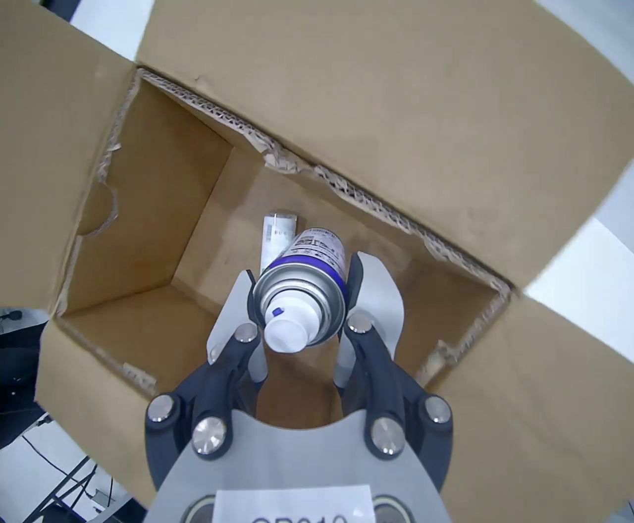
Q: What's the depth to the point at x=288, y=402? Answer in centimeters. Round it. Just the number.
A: 28
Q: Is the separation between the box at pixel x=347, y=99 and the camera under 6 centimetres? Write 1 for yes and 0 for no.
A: 0
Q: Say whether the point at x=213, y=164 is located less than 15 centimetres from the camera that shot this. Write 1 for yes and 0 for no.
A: 0
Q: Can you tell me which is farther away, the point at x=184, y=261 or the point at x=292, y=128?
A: point at x=184, y=261
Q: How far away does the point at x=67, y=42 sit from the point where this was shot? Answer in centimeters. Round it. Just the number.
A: 14
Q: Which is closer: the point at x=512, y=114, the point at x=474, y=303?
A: point at x=512, y=114
